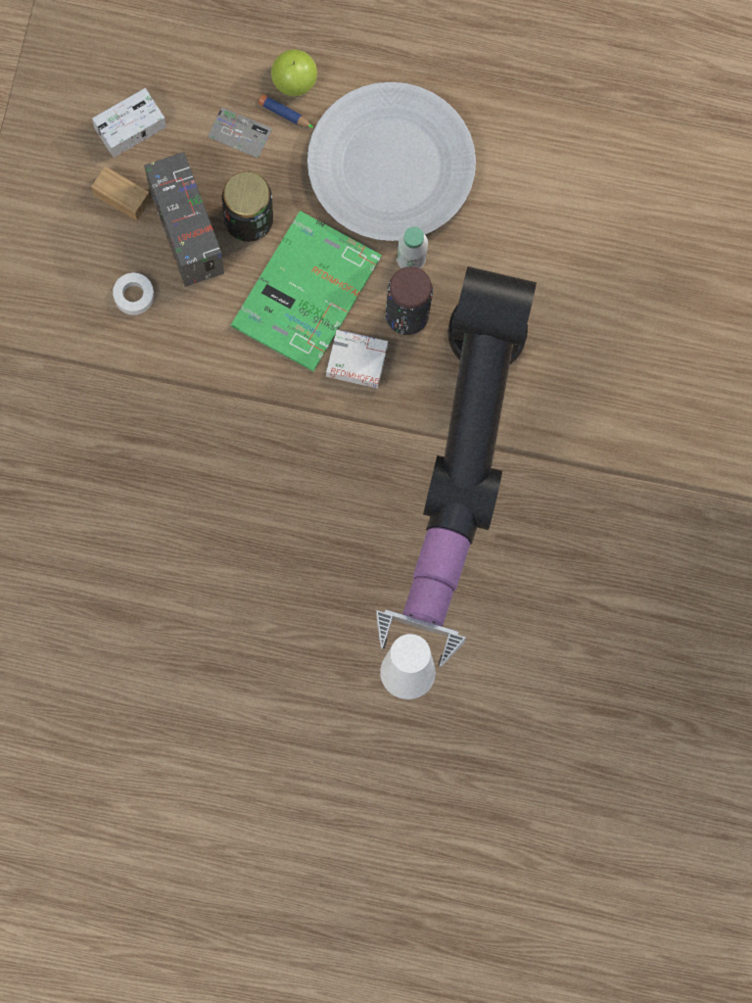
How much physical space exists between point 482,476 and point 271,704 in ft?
2.995

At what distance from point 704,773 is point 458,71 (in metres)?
1.394

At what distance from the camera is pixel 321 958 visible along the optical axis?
387.1cm

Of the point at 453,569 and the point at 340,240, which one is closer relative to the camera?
the point at 453,569

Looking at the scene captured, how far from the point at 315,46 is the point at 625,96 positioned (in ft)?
1.952

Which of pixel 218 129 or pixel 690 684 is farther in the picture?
pixel 690 684

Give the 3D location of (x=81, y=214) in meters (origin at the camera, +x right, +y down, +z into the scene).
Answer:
(-0.451, -0.441, 3.428)

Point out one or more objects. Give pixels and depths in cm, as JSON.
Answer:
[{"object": "card", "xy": [240, 132], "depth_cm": 346.3}]

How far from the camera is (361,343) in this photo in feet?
11.043

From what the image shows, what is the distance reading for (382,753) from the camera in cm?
395.2

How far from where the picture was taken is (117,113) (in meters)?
3.422

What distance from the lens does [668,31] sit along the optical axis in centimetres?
427.2

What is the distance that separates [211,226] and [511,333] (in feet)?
1.739

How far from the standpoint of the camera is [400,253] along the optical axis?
336.1 cm

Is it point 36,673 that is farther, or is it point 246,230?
point 36,673

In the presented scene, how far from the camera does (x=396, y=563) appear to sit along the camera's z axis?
4029 millimetres

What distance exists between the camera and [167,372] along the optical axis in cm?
337.5

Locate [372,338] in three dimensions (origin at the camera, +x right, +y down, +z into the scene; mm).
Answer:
(-5, -246, 3368)
